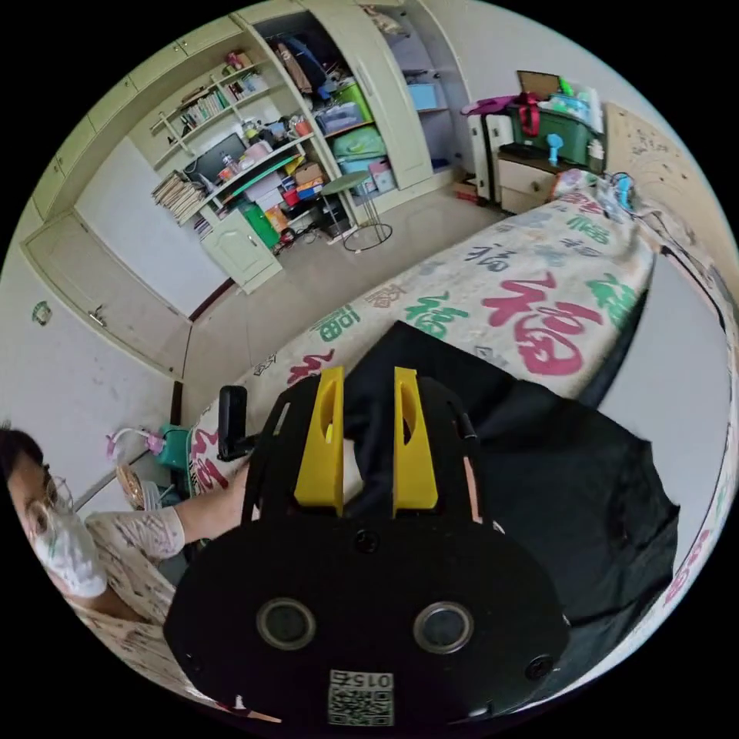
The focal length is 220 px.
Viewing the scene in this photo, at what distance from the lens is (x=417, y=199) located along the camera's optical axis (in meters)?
1.885

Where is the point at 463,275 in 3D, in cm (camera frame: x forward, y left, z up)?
(48.2, -23.3, 25.2)

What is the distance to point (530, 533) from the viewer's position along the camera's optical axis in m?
0.196

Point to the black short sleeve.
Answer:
(570, 492)

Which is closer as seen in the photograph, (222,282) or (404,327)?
(404,327)

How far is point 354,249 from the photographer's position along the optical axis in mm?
1782

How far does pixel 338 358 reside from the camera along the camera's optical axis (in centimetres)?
47.5

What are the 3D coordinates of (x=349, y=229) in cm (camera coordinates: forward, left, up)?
(192.8, 20.7, 149.9)

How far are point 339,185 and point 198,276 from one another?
2.136 metres

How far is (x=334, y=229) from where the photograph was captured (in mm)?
1868

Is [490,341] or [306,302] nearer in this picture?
[490,341]

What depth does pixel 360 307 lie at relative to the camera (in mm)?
537

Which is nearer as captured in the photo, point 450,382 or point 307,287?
point 450,382

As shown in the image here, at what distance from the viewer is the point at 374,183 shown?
1.776 m

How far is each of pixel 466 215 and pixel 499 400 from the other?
2.024 metres

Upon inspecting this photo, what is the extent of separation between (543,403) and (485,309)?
9.07 inches

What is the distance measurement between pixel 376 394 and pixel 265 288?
7.335 ft

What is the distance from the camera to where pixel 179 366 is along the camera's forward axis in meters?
2.074

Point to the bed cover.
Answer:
[540, 292]
